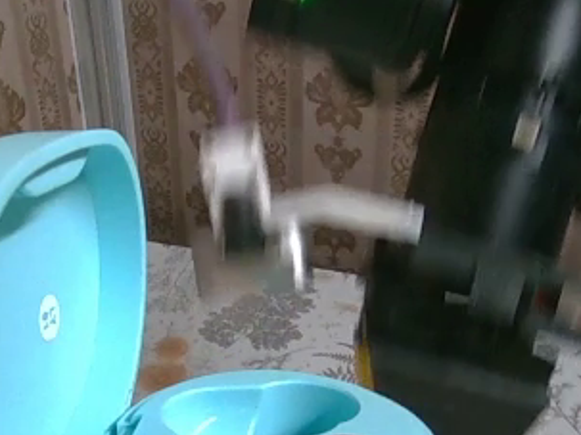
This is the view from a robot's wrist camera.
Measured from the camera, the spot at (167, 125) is 32.3 in away.
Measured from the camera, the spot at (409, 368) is 9.2 in away.
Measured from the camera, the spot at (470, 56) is 10.1 in away.
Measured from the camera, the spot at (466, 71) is 10.1 in away.
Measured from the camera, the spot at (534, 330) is 8.9 in away.
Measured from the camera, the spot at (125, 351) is 4.4 in away.
